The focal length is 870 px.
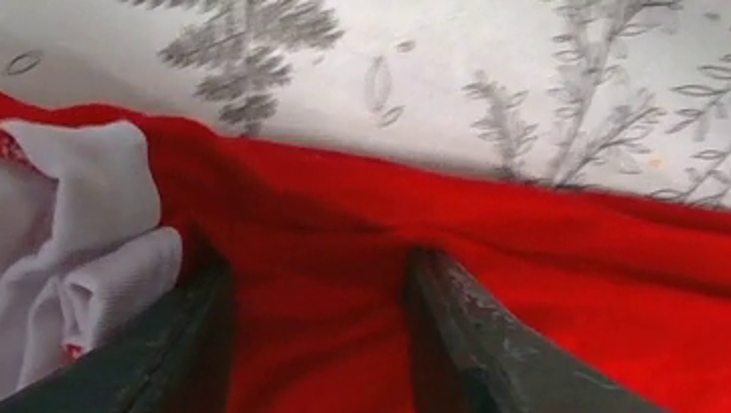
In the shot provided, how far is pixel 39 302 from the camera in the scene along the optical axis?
0.429ft

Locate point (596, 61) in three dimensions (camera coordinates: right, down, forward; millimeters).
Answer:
(43, -27, 163)

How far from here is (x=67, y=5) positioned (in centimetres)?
14.1

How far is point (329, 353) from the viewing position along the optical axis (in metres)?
0.155

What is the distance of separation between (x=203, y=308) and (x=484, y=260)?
0.204 ft

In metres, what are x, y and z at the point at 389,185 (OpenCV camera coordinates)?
(0.004, -0.004, 0.152)

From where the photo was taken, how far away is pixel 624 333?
0.166m

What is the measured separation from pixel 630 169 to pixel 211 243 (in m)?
0.081

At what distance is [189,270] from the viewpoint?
143mm

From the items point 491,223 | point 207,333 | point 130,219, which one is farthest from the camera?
point 491,223

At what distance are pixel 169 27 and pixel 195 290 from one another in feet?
0.165

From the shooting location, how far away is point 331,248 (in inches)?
5.95

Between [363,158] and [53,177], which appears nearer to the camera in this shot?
[53,177]

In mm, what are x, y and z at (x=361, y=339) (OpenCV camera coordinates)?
(-1, 23, 156)

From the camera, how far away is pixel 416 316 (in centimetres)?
13.7

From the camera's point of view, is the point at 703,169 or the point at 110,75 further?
the point at 703,169

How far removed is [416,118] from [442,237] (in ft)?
0.072

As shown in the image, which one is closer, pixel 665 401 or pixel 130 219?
pixel 130 219

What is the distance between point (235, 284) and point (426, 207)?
3.6cm

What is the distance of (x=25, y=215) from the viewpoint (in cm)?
13.4

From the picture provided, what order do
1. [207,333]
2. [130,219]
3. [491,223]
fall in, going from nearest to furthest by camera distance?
[207,333] → [130,219] → [491,223]

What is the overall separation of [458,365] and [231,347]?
0.053m

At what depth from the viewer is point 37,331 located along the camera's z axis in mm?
131
